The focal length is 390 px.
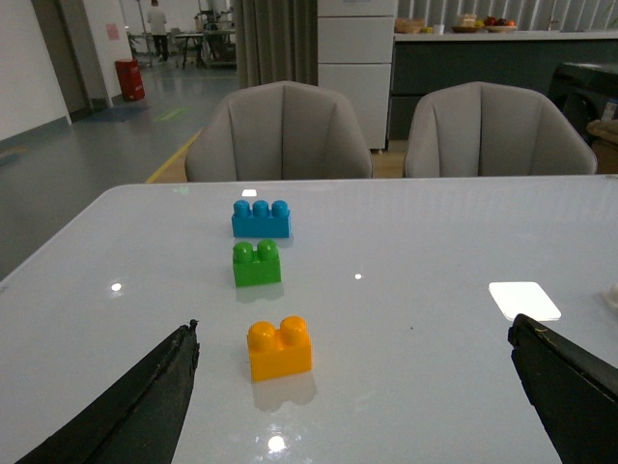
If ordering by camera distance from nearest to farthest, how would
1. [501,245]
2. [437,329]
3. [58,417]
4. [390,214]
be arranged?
[58,417], [437,329], [501,245], [390,214]

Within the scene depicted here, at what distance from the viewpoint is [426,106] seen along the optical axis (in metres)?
1.027

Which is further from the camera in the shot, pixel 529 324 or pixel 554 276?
pixel 554 276

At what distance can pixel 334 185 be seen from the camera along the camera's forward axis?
2.820 feet

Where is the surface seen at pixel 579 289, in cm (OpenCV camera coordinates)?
(36.7, 7.0, 51.8)

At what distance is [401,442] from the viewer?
33.9 cm

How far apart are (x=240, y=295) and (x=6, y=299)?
1.080 feet

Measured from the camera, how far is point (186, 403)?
9.3 centimetres

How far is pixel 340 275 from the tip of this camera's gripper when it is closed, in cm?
45.8

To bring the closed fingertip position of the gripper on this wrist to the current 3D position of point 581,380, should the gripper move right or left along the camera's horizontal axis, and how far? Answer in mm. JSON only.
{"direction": "right", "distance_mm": 45}

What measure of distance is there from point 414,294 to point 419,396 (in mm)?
165

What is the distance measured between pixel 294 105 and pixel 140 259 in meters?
0.617

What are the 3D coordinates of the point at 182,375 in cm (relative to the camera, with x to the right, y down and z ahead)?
(-3.0, 3.2, 8.9)

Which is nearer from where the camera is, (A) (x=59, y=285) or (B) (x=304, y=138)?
(A) (x=59, y=285)

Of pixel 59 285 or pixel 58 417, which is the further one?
pixel 59 285

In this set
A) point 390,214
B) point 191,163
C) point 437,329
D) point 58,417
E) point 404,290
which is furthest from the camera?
point 191,163

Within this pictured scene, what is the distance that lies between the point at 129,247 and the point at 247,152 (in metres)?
0.502

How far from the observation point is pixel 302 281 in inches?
21.51

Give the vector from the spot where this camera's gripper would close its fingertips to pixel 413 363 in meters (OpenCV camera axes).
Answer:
(0.104, 0.115, 0.313)

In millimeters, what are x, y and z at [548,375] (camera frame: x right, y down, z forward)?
(53, 31, 85)

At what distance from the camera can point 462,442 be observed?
33.8cm

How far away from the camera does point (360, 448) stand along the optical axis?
0.336 m

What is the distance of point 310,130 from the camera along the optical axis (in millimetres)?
1021

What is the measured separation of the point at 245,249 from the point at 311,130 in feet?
1.946

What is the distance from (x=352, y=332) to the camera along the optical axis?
45.8 centimetres

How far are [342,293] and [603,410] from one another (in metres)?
0.453

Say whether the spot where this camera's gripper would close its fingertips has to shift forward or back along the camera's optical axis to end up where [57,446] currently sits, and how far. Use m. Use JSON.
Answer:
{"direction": "back", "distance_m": 0.039}
